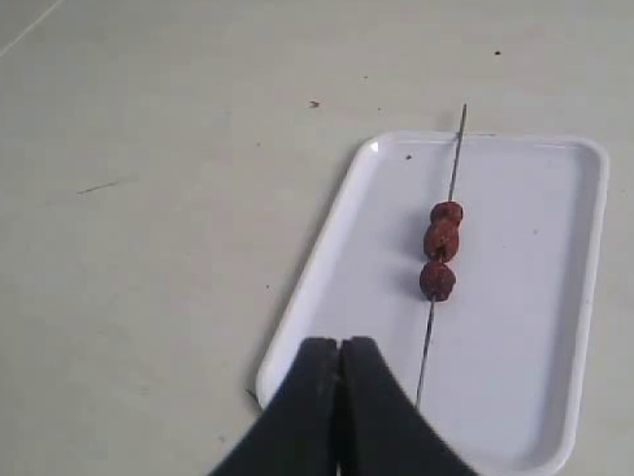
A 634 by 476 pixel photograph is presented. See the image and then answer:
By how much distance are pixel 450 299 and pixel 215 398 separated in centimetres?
16.9

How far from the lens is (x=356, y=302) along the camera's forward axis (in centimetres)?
44.4

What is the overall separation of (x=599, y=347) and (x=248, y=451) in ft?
1.132

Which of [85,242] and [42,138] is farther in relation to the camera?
[42,138]

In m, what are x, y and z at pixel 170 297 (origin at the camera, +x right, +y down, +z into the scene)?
(-0.113, 0.045, 0.502)

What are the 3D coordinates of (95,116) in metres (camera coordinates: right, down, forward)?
(-0.240, -0.132, 0.698)

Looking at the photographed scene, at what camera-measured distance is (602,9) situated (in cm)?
56.7

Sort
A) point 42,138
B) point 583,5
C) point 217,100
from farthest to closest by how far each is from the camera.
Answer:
point 42,138 → point 217,100 → point 583,5

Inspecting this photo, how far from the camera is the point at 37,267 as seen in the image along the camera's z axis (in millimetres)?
569

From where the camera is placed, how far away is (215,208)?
54.9cm

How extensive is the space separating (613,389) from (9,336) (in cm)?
44.3

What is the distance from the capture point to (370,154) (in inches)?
21.06

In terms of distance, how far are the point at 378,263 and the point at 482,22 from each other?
0.294m

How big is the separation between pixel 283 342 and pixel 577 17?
398 mm

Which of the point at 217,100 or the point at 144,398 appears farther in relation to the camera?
the point at 217,100

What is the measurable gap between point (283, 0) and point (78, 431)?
0.514 meters

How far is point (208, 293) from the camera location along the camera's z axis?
1.615 ft

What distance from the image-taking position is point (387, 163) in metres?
0.524

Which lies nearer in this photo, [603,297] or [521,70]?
[603,297]

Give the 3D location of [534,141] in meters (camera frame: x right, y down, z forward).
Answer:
(0.170, -0.076, 0.494)

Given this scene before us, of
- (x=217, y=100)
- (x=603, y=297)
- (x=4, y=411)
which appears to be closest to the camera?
(x=603, y=297)

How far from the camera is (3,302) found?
55.4 cm

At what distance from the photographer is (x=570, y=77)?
0.526 metres
